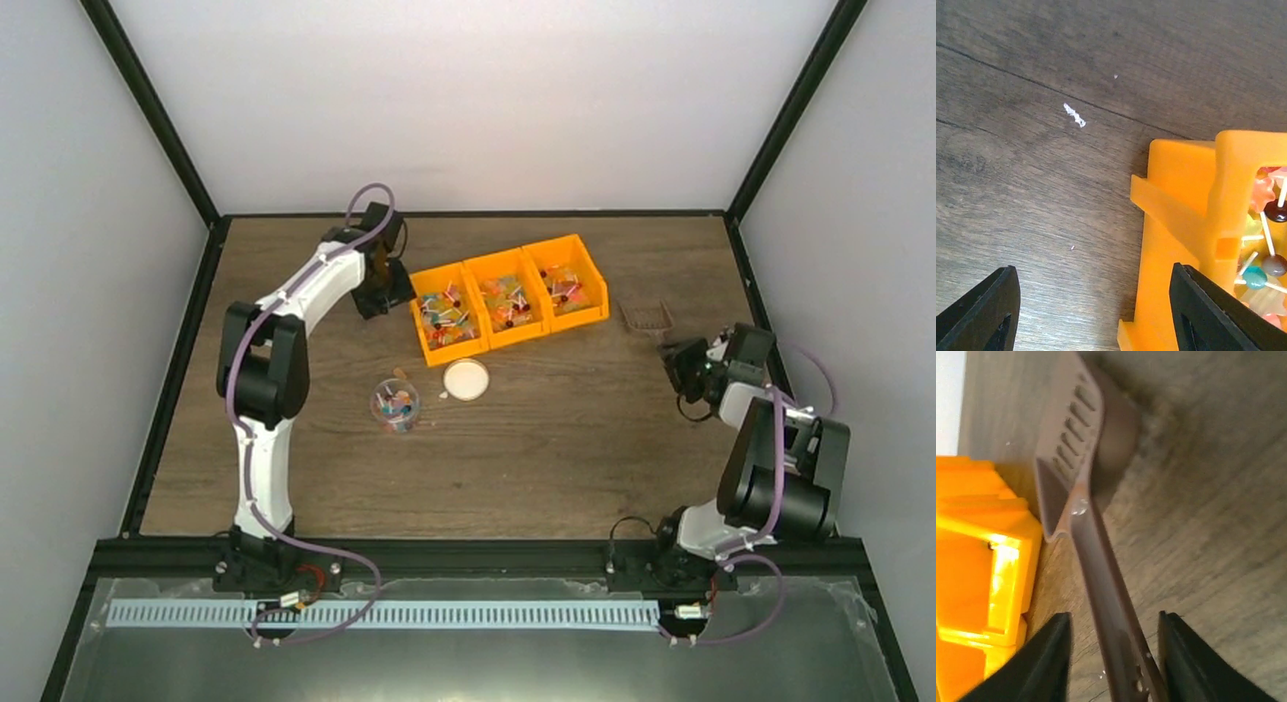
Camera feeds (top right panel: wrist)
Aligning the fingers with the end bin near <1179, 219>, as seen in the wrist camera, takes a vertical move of 0.010 m up.
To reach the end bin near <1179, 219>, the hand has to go right.
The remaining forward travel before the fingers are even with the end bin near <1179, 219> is 0.022 m.
